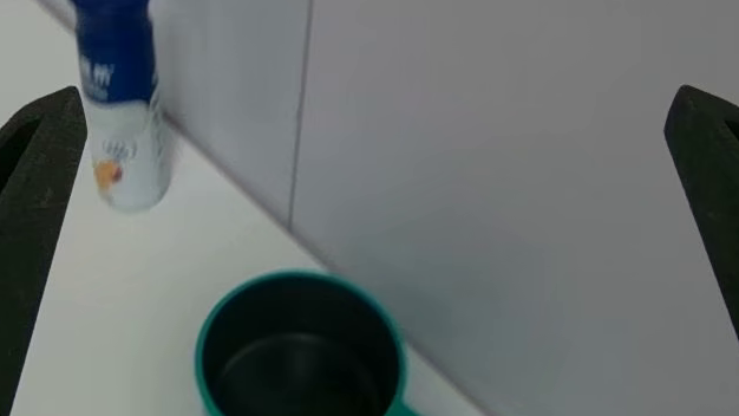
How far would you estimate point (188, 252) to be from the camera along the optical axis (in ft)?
1.745

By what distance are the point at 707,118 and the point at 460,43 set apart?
0.855ft

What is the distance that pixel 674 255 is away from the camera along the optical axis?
0.333 meters

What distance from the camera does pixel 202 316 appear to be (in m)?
0.500

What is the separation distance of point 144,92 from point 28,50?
0.250 meters

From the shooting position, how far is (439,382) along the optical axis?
49.7 centimetres

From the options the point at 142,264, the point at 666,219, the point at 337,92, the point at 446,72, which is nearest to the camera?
the point at 666,219

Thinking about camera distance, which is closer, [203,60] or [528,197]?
[528,197]

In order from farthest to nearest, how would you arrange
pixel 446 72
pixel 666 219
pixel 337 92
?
1. pixel 337 92
2. pixel 446 72
3. pixel 666 219

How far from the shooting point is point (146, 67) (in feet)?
1.526

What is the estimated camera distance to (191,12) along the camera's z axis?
51.9 centimetres

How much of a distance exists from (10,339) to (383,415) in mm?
348

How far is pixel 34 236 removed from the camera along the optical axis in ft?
0.313

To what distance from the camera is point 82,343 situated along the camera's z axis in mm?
475

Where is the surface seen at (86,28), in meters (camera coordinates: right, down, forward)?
(-0.168, -0.106, 0.434)

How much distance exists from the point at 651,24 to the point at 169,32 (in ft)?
1.231

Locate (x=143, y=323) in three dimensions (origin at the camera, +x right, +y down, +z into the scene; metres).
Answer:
(-0.147, 0.074, 0.490)

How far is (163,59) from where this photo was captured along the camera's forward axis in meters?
0.583

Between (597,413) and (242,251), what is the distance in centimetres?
25.3

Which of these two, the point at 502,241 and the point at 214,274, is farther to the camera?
the point at 214,274

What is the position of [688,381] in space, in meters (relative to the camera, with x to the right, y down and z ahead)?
(0.140, 0.076, 0.359)

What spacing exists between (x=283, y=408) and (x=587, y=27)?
0.932ft

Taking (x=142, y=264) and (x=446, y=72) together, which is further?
(x=142, y=264)
